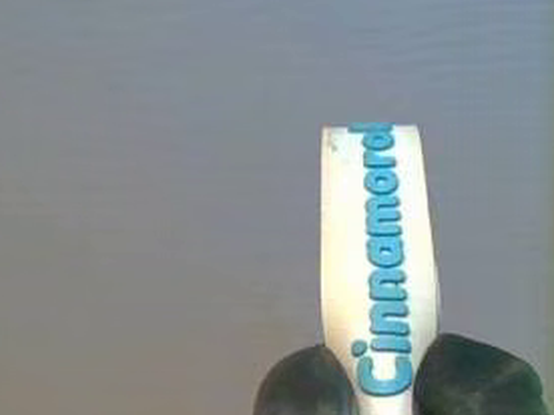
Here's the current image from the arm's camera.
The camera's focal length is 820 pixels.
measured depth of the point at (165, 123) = 10.6 inches
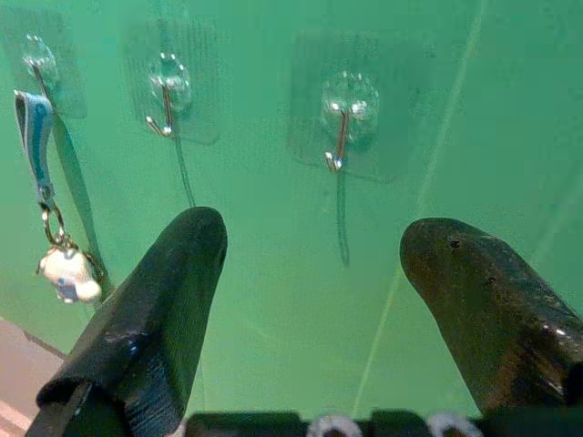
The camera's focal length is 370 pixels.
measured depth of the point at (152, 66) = 6.5 inches
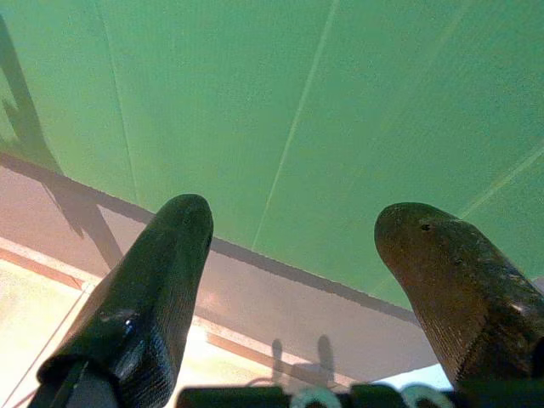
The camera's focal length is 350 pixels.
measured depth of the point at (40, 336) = 26.4 inches
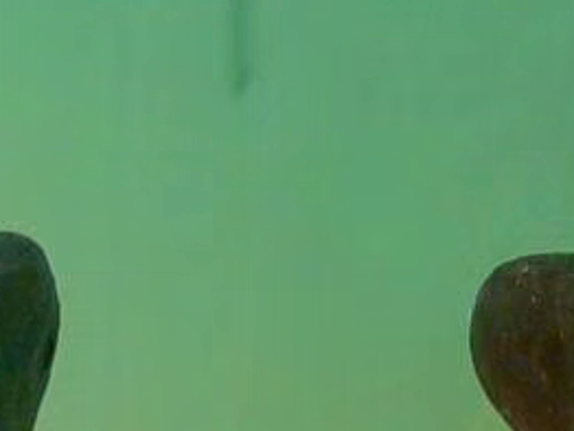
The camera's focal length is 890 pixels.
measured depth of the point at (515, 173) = 8.4 inches
